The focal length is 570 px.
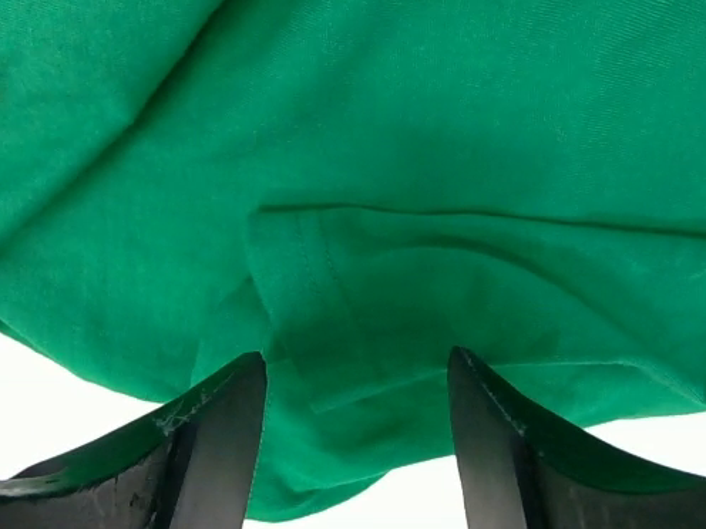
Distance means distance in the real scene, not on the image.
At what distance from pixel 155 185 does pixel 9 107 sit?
3.8 centimetres

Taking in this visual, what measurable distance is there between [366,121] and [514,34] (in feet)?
0.128

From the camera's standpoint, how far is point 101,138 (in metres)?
0.146

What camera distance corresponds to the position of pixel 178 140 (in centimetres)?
15.1

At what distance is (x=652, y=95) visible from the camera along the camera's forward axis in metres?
0.126

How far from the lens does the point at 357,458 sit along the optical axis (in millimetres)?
160

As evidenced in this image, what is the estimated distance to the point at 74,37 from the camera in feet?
0.407

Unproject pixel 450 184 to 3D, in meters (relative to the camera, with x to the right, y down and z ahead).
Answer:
(0.025, -0.020, 0.143)

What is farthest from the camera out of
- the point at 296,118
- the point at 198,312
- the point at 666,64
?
the point at 198,312

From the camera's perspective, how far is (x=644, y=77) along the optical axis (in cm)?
12.4

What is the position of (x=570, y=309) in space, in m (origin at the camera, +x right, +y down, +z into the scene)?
(0.054, 0.011, 0.138)

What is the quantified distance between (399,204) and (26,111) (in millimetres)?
94

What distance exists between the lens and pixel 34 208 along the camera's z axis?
0.155m

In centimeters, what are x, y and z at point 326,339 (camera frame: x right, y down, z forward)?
(-0.7, 2.0, 14.8)

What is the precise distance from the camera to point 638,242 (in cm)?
14.0

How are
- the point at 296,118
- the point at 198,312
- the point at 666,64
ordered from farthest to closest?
the point at 198,312 > the point at 296,118 > the point at 666,64

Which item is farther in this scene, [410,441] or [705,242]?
[410,441]

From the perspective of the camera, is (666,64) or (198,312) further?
(198,312)

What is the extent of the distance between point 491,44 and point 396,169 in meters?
0.037

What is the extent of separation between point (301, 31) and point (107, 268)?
3.65 inches

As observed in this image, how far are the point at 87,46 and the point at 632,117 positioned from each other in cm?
12.3

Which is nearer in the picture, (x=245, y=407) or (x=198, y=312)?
(x=245, y=407)

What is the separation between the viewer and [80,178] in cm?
16.0
